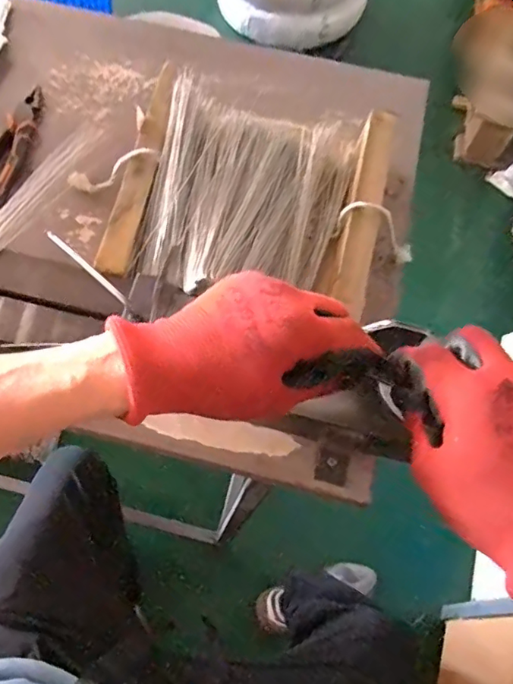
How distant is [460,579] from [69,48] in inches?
43.56

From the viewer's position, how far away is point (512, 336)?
54.70 inches

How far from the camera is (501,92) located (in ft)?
5.344

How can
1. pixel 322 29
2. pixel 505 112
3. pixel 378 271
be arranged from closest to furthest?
pixel 378 271 < pixel 505 112 < pixel 322 29

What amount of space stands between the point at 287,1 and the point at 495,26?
55.1 cm

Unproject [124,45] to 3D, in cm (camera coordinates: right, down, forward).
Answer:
(-17.7, -37.3, 74.6)

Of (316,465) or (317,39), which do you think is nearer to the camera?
(316,465)

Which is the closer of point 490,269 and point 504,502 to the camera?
point 504,502

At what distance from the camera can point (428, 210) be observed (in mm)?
1765

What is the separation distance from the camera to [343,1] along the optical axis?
1735 mm

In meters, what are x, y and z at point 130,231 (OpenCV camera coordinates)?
(-0.133, -0.108, 0.559)

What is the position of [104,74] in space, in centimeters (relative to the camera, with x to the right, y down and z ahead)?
(-20.0, -33.2, 72.6)

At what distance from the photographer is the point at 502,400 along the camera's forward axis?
0.269 meters

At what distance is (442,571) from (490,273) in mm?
896

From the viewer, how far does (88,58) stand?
742 millimetres

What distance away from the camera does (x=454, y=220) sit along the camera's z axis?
67.57 inches

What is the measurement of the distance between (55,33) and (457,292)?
1.298 m

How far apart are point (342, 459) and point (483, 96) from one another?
1.482 metres

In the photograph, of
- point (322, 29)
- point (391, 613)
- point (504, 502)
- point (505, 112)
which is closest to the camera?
point (504, 502)

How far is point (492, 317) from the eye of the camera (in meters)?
1.591

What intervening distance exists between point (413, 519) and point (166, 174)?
85.0cm

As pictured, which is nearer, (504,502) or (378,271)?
(504,502)

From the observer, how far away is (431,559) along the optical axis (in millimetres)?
1052
